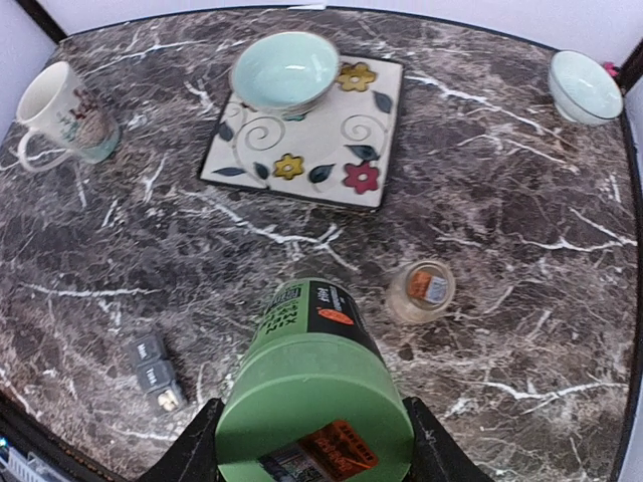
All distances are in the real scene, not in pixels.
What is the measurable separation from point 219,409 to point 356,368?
0.040 metres

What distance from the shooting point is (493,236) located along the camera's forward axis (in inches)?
12.94

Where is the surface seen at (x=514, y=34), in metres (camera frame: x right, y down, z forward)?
(0.321, -0.328, 0.411)

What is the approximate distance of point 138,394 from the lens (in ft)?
1.083

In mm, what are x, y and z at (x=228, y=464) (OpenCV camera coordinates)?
(-21, 57, 74)

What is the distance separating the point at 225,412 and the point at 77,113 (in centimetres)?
42.6

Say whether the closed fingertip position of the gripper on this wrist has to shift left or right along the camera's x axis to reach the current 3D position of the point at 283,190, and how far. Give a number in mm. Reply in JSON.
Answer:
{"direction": "left", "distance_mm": 29}

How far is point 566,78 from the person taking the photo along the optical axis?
12.52 inches

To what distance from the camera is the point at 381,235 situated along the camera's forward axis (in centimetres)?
34.5

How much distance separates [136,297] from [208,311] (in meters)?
0.097

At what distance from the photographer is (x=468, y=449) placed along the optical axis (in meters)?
0.274

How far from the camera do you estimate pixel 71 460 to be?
31.2 centimetres

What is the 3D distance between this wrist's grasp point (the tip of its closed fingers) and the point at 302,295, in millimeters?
59

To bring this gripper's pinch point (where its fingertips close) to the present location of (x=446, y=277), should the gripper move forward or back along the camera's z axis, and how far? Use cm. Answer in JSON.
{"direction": "forward", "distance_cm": 14.0}

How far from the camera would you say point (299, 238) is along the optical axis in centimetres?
35.5

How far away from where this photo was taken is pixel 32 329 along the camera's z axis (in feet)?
1.212

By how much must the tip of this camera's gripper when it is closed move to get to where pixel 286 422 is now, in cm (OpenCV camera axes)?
(-0.6, -1.0, -2.2)

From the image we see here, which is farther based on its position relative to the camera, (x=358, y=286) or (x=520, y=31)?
(x=520, y=31)

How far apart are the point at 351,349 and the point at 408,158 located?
0.315 m

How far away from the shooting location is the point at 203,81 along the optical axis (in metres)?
0.436

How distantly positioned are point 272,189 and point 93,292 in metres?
0.262

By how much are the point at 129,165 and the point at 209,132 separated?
123 millimetres

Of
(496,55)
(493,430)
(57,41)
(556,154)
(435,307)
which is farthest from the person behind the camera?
(57,41)

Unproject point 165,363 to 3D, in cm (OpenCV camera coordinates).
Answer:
(-15.1, 12.5, 31.7)

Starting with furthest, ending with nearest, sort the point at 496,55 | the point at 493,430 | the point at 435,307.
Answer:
1. the point at 496,55
2. the point at 493,430
3. the point at 435,307

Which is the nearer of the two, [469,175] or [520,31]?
[469,175]
